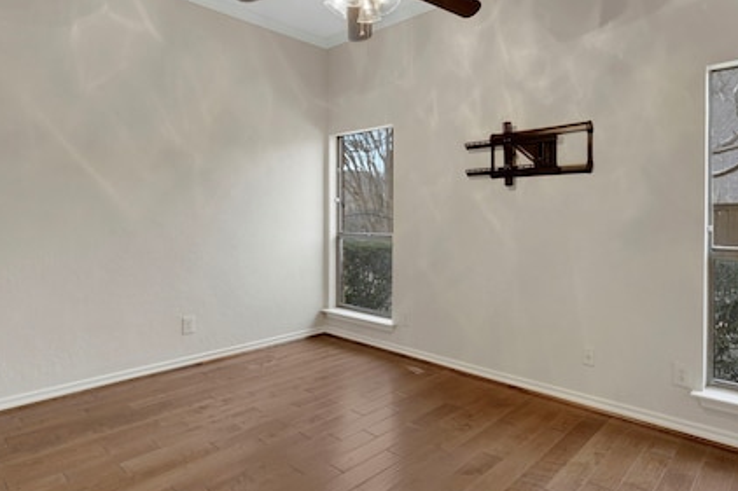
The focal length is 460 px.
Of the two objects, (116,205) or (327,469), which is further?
(116,205)

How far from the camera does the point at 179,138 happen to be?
370 centimetres

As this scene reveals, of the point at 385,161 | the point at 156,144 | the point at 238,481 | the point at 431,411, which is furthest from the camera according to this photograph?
the point at 385,161

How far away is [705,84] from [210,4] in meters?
3.60

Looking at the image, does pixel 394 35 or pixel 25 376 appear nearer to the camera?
pixel 25 376

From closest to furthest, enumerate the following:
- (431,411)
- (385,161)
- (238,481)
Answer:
(238,481) < (431,411) < (385,161)

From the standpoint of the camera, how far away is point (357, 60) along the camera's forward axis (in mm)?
4314

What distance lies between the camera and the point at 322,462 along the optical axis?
7.84 feet

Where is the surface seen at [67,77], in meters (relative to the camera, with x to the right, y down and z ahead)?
(-1.99, -1.13, 3.14)

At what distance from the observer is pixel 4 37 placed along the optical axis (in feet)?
9.54

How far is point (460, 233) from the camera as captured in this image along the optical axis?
11.8 ft

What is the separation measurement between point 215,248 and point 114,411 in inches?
55.3

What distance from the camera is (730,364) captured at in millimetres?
2445

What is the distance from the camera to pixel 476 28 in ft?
11.0

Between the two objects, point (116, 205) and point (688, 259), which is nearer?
point (688, 259)

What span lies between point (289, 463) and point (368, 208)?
2.60m

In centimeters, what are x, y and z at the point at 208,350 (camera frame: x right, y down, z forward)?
(-131, 85, 398)

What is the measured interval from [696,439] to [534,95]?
7.46 ft

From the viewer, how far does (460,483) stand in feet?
7.12

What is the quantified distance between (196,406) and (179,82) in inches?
94.5

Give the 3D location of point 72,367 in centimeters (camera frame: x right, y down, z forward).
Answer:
(-198, 81, 330)

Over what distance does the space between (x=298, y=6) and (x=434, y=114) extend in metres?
1.48

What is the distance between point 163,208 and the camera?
3656 millimetres
